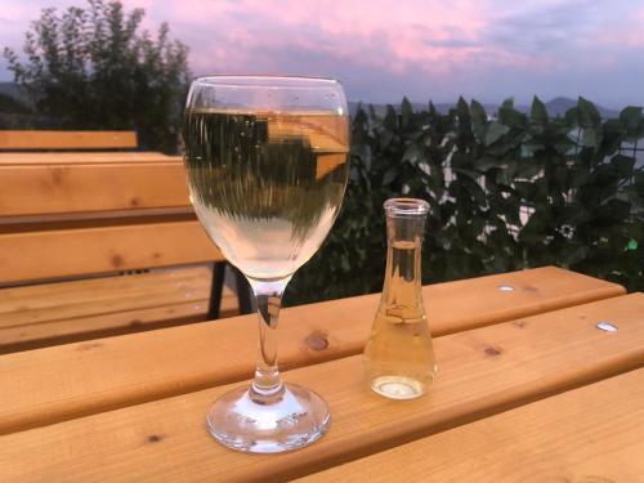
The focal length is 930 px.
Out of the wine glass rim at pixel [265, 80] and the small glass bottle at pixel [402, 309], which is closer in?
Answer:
That's the wine glass rim.
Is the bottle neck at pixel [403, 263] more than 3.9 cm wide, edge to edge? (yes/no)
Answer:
no
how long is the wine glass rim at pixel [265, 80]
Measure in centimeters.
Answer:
Maybe 7 cm.
